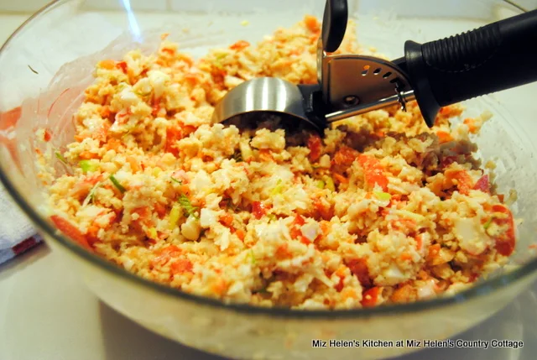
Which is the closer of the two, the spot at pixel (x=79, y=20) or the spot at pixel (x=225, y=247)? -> spot at pixel (x=225, y=247)
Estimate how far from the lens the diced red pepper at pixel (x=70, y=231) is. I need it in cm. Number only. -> 27.9
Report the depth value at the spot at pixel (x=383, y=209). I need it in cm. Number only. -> 29.7
